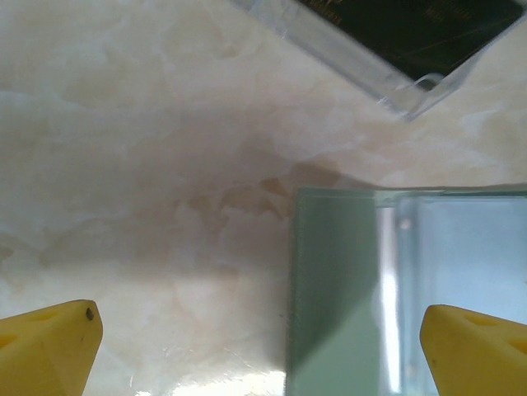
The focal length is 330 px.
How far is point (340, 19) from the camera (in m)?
0.157
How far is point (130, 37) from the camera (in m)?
0.159
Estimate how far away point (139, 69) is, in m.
0.159
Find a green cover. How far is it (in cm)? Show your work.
Position in the image: (333, 359)
Endpoints: (290, 291), (373, 294)
Span in pixels = √((373 − 290)² + (294 − 291)²) = 83 px
Real span ≈ 4.1 cm
Depth = focal length × real span ÷ span in pixels = 330 × 4.1 ÷ 83 = 16.3 cm
